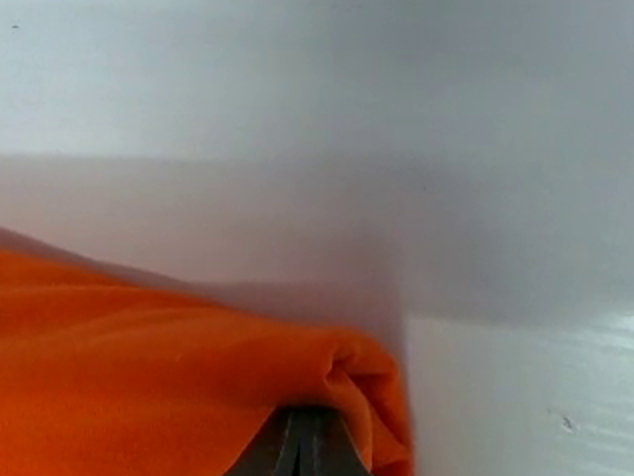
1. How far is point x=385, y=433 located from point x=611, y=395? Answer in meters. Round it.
0.05 m
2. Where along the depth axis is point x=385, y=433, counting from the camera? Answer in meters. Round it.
0.16 m
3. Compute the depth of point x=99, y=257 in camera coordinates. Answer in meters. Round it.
0.19 m
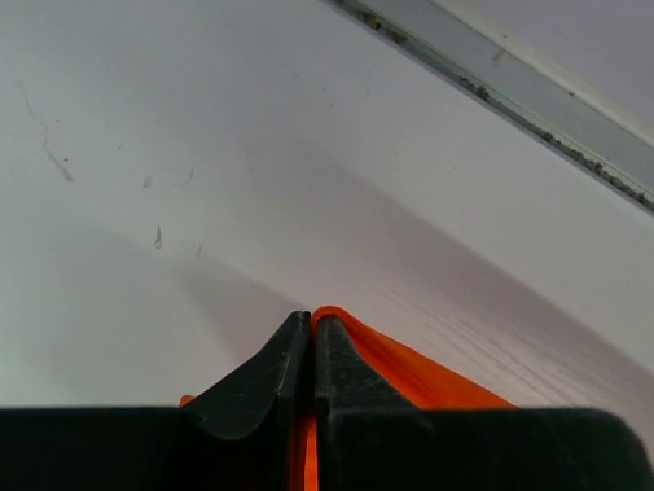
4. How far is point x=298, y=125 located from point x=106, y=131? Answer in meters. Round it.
0.09 m
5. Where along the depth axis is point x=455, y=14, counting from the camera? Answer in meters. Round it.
0.25 m
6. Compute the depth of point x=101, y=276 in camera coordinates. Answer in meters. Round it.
0.23 m
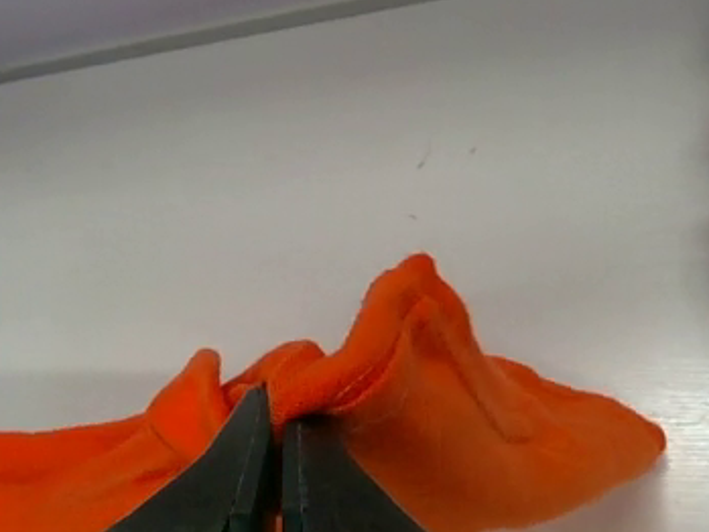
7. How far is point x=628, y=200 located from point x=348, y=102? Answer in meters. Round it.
0.28 m
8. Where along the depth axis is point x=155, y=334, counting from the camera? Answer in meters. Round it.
0.72 m
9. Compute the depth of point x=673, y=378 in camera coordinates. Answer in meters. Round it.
0.55 m
